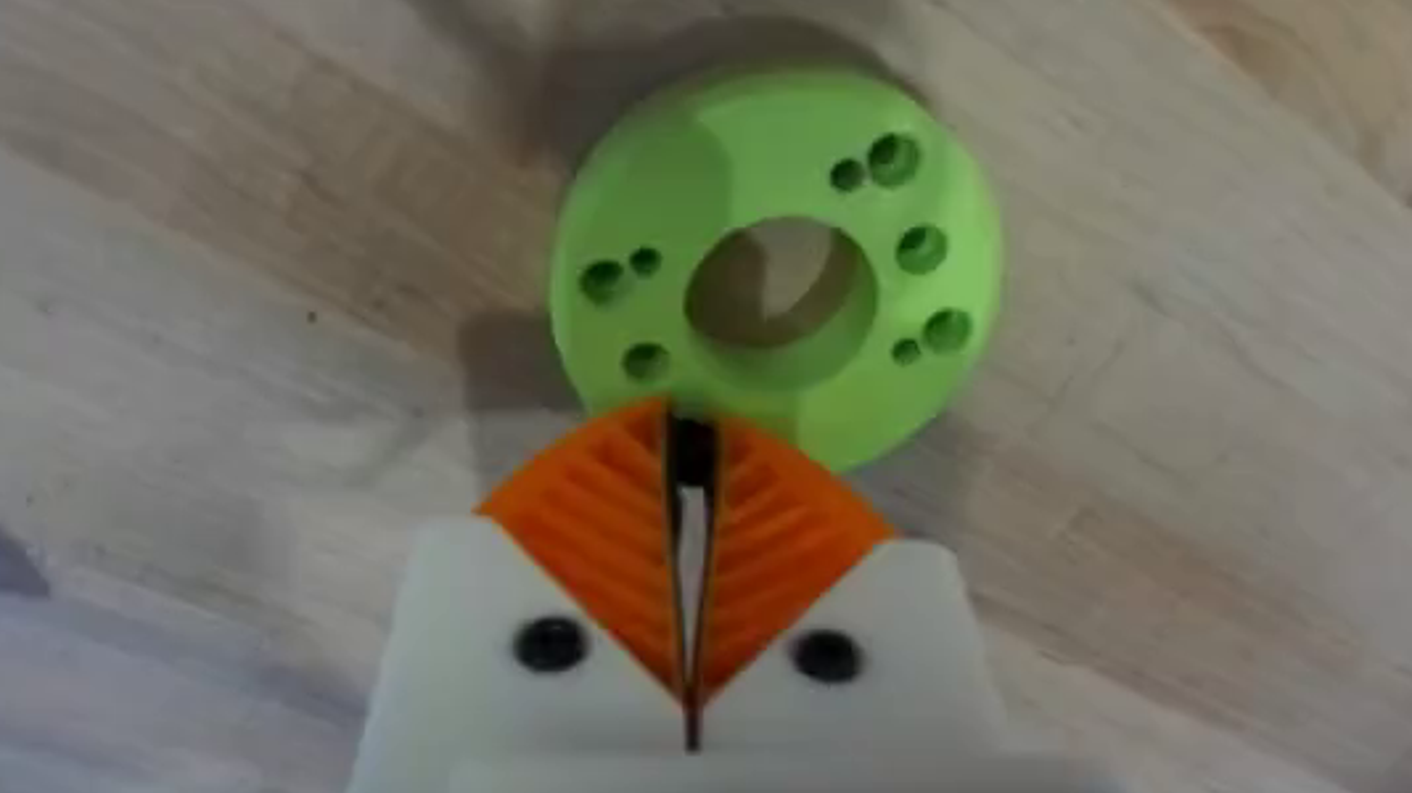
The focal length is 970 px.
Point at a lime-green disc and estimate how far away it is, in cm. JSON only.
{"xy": [776, 144], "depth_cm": 17.2}
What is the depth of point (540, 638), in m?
0.142
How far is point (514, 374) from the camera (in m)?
0.210
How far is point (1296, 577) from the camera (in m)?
0.259
